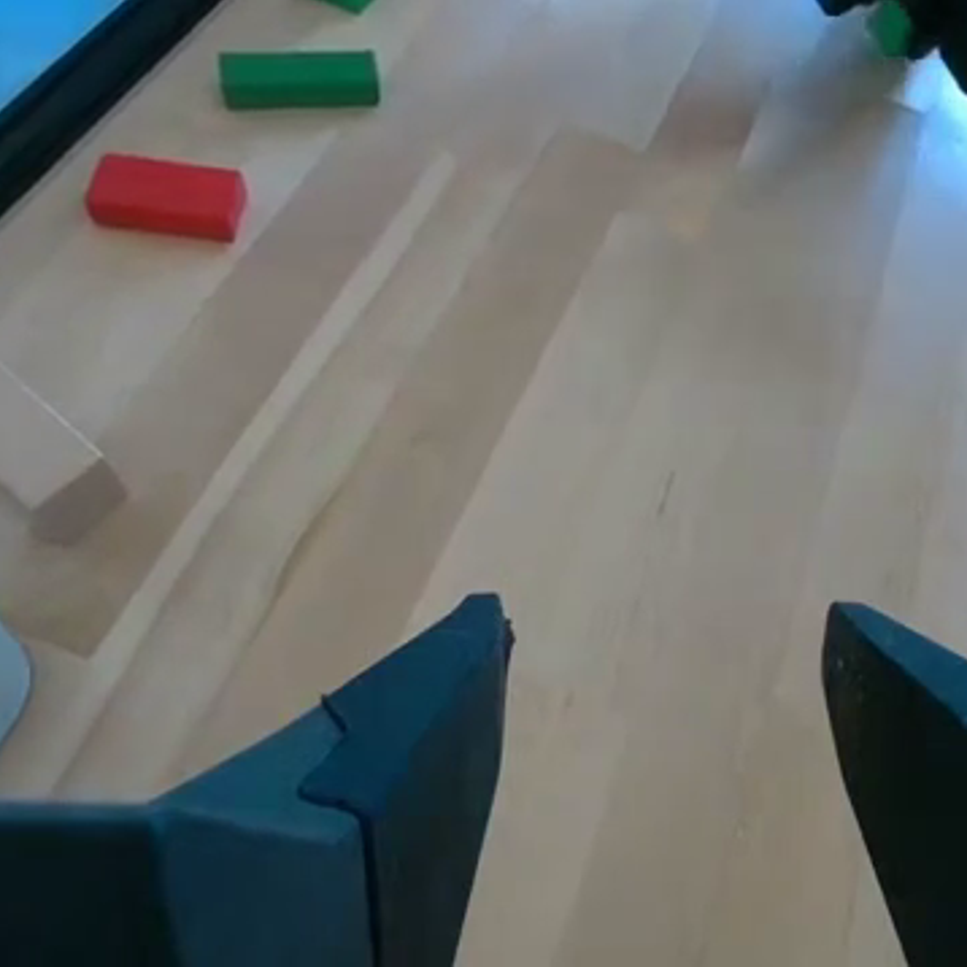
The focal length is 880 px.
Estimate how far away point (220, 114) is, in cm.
43.0
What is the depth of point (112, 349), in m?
0.361
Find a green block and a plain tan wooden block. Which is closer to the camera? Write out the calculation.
Green block: pixel (271, 79), depth: about 42.9 cm
Plain tan wooden block: pixel (25, 444), depth: about 30.6 cm
Comparison: 30.6 < 42.9
Closer: plain tan wooden block
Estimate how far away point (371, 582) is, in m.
0.335
